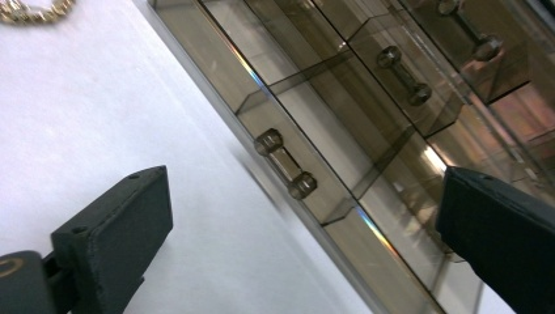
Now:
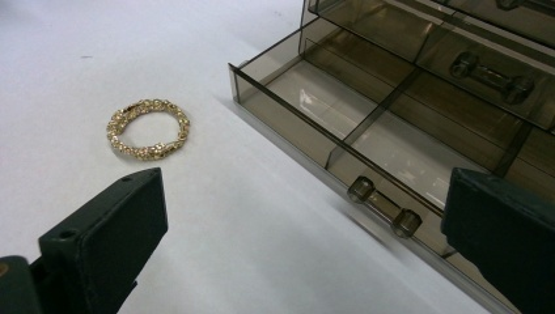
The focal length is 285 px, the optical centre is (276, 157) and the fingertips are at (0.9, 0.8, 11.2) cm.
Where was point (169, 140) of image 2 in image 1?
[36, 4]
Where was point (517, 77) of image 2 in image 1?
[422, 84]
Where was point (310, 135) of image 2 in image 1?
[230, 74]
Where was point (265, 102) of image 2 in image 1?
[189, 20]
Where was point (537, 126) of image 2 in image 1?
[419, 131]
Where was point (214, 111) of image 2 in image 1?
[116, 2]
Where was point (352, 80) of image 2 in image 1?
[282, 39]
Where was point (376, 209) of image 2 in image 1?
[280, 165]
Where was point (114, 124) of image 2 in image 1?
out of view
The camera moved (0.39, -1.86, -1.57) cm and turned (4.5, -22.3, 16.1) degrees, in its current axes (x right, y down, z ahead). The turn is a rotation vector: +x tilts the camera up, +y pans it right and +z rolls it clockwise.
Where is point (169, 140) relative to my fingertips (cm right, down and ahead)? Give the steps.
Same point in image 1: (36, 4)
Lens distortion: small
Corrected for the turn = (36, 4) rotated by (-4.5, 22.3, -16.1) degrees = (166, 102)
Shift in y = 102 - 140 = -38 px
Pixels from centre = 102 - 157 = -55 px
Depth = (focal length * move down - pixels from centre * move ahead) / shift = (285 * (-1.86) - (-55) * (-1.57)) / (-38) = (-530.1 - 86.35) / (-38) = -616.45 / (-38) = 16.2 cm
Right of the camera = (x - centre x) * depth / focal length = (169 - 276) * 16.2 / 285 = -6.1 cm
Down from the camera = (y - centre y) * depth / focal length = (140 - 157) * 16.2 / 285 = -1.0 cm
From the fingertips = (right, down, depth) - fingertips = (-6.1, -1.0, 16.2) - (0.9, 0.8, 11.2) = (-7.0, -1.8, 5.0) cm
Between the fingers? no
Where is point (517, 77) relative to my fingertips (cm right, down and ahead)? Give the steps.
Same point in image 1: (422, 84)
Lens distortion: small
Corrected for the turn = (422, 84) rotated by (-4.5, 22.3, -16.1) degrees = (563, 20)
Shift in y = 20 - 77 = -57 px
Pixels from centre = 20 - 157 = -137 px
Depth = (focal length * move down - pixels from centre * move ahead) / shift = (285 * (-1.86) - (-137) * (-1.57)) / (-57) = (-530.1 - 215.09) / (-57) = -745.19 / (-57) = 13.1 cm
Right of the camera = (x - centre x) * depth / focal length = (517 - 276) * 13.1 / 285 = 11.1 cm
Down from the camera = (y - centre y) * depth / focal length = (77 - 157) * 13.1 / 285 = -3.7 cm
From the fingertips = (right, down, depth) - fingertips = (11.1, -3.7, 13.1) - (0.9, 0.8, 11.2) = (10.2, -4.5, 1.9) cm
Between the fingers? no
